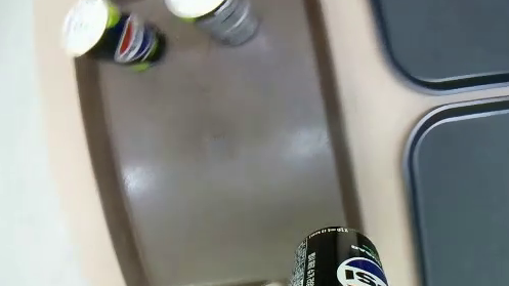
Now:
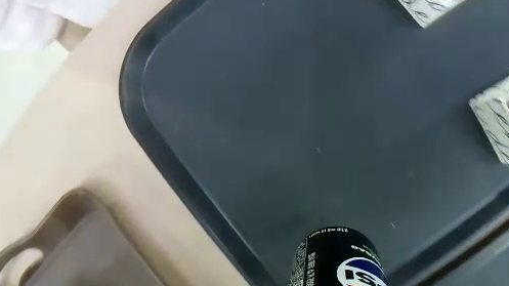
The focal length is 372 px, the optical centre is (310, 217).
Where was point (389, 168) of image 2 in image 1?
[486, 17]
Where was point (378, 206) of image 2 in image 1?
[473, 34]
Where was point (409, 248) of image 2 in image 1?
[482, 70]
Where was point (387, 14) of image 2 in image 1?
out of view
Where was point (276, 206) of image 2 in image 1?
[411, 2]
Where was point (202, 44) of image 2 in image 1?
out of view
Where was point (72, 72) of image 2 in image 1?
out of view
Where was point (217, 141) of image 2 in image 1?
out of view
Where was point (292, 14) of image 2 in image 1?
out of view
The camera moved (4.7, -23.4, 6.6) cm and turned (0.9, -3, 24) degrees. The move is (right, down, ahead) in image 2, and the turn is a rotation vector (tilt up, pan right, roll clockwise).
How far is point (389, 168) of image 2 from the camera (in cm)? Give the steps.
In image 1: (486, 17)
Lens distortion: too large to triangulate
Depth by eye ≈ 25.3 cm
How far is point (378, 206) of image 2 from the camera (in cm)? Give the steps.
In image 1: (473, 34)
Lens distortion: too large to triangulate
Depth by eye ≈ 26.0 cm
